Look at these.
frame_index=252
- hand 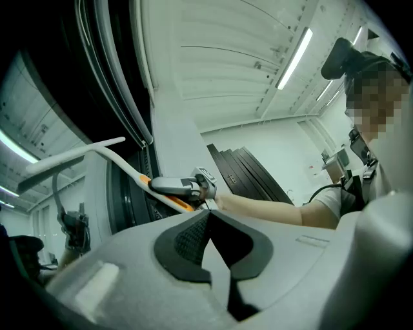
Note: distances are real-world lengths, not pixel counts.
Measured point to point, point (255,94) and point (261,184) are 193.1 centimetres apart.
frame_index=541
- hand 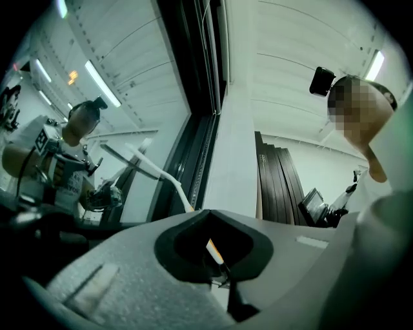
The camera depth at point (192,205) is 38.0 centimetres.
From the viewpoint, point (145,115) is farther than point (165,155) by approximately 150.5 centimetres.
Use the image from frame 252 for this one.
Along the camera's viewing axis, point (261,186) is 60.0 centimetres out.
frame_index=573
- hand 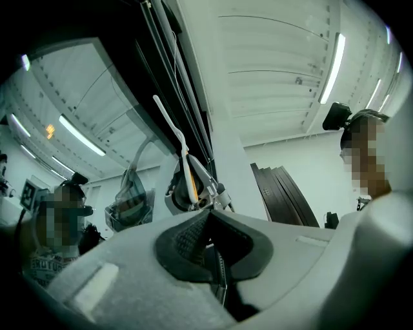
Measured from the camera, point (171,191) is 17.5 centimetres away.
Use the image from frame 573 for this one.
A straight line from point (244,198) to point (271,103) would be 168.1 centimetres long.
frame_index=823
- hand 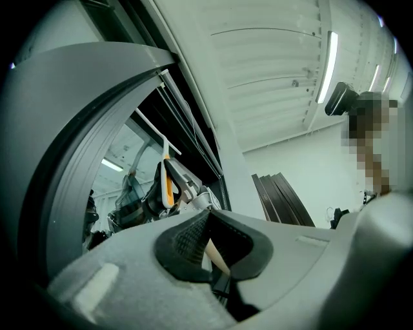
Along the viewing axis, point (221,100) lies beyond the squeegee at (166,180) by 82.4 centimetres.
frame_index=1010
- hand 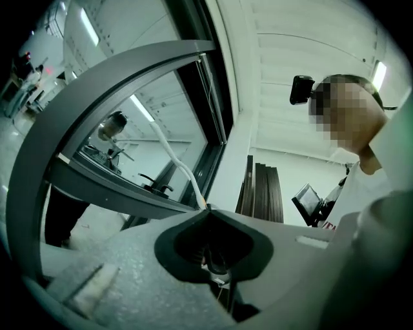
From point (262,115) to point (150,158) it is 334.8 centimetres.
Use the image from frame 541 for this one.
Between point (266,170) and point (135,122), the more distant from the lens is point (135,122).
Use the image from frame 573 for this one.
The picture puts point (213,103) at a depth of 102.9 centimetres.
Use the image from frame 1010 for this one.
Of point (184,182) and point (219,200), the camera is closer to point (219,200).
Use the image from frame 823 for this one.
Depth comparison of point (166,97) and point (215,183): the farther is point (215,183).
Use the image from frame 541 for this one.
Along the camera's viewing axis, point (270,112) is 146.9 centimetres out.
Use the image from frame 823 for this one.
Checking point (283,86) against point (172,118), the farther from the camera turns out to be point (283,86).
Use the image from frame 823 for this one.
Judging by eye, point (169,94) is 27.6 centimetres from the camera.
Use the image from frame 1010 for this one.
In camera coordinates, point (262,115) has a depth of 156.3 centimetres.
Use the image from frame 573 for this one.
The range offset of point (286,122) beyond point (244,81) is 60.1 centimetres.
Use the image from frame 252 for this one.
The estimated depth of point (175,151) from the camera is 42.9 centimetres.
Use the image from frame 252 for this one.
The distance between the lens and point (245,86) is 140.1 centimetres.
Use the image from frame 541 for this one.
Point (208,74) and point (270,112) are 163.1 centimetres apart.
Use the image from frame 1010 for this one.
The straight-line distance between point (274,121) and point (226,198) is 173.4 centimetres.
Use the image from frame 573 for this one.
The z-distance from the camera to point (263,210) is 47.6 centimetres.
